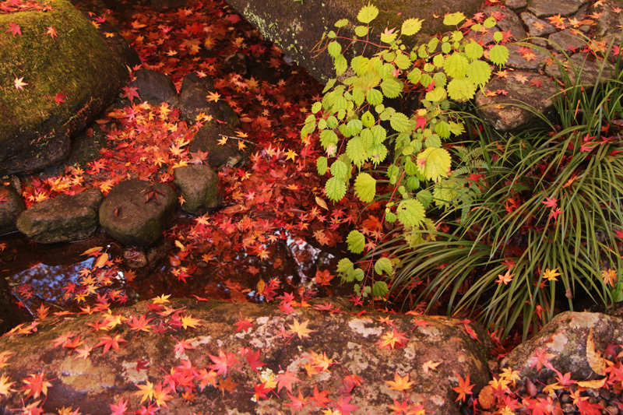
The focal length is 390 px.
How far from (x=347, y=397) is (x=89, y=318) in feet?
5.05

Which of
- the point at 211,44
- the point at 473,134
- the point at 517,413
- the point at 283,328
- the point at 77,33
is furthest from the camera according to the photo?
the point at 211,44

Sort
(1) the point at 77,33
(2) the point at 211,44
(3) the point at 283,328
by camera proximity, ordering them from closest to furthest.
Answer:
1. (3) the point at 283,328
2. (1) the point at 77,33
3. (2) the point at 211,44

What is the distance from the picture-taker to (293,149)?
4258mm

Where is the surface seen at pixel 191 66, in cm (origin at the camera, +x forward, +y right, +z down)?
(496, -152, -180)

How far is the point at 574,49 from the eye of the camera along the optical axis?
10.1ft

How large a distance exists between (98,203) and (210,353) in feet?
7.01

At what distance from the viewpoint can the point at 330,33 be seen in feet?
8.86

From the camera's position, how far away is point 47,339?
6.96 ft

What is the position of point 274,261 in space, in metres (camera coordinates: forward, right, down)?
(3.42, -0.32, 0.47)

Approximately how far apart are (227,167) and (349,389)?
8.62 ft

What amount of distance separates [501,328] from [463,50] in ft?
6.66

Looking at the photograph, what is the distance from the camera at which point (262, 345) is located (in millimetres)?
2092

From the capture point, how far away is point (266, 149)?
4.15 meters

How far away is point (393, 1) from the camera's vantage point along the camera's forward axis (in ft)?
11.5

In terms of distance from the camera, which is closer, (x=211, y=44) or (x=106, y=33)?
(x=106, y=33)

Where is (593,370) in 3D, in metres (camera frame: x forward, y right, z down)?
(1.87, 1.36, 0.78)

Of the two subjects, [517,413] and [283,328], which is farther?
[283,328]

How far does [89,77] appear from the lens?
376cm

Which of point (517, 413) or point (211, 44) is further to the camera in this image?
point (211, 44)

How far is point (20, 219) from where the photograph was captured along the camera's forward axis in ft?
10.8

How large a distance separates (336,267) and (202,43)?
3799 millimetres

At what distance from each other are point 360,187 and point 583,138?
1.52m
